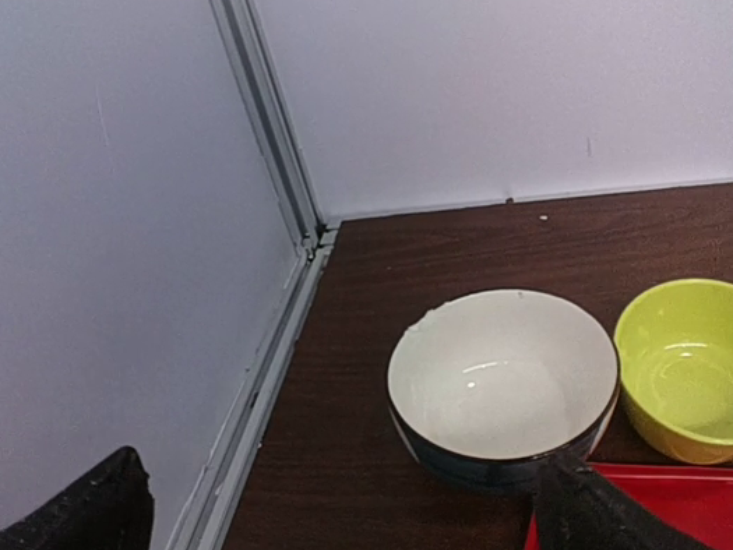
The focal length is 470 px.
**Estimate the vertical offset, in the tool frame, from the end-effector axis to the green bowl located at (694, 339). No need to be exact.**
Shift 64 mm down.

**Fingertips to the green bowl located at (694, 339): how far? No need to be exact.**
About 256 mm straight-line.

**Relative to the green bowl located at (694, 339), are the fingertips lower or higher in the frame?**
In the frame, the fingertips appear lower than the green bowl located at (694, 339).

